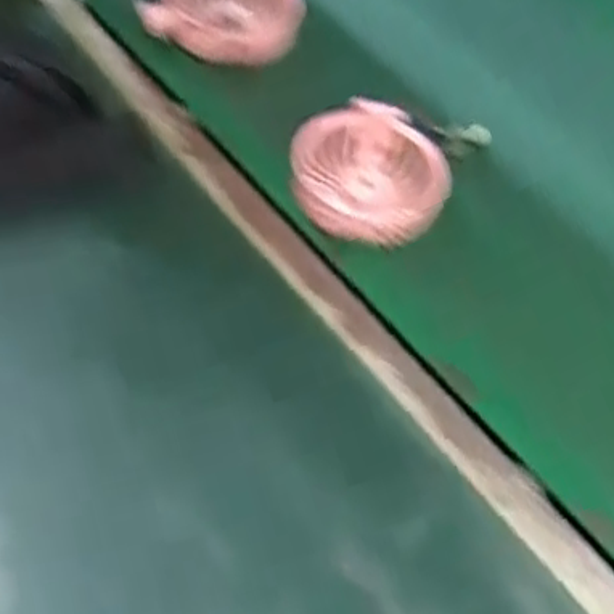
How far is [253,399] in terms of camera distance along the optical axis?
0.48 m

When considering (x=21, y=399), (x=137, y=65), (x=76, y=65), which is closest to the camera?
(x=21, y=399)

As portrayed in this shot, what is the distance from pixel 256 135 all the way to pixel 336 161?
6.9cm

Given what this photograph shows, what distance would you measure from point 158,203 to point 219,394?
114mm

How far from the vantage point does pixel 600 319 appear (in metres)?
0.58

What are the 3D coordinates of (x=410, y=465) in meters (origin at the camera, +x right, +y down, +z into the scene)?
(0.051, 0.078, 0.467)

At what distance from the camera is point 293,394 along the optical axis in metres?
0.48

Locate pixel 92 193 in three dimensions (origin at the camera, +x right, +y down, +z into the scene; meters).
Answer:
(-0.120, -0.063, 0.530)

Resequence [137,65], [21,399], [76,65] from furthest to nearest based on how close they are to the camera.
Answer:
[137,65] → [76,65] → [21,399]

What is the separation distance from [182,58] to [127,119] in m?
0.13

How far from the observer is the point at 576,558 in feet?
1.57

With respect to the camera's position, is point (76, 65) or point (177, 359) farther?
point (76, 65)

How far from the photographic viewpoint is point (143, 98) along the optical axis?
2.022 feet

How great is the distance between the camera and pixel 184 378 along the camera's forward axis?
0.49m

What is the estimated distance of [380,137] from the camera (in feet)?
1.99

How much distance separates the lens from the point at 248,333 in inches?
19.36

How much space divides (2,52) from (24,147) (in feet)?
0.17

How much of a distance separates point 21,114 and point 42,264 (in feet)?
0.30

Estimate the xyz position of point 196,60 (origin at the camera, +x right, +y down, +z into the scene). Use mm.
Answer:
(-76, -170, 654)

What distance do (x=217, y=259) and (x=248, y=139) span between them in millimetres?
168

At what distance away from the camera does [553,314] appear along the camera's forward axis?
0.57 metres

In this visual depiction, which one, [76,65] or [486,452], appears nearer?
[486,452]
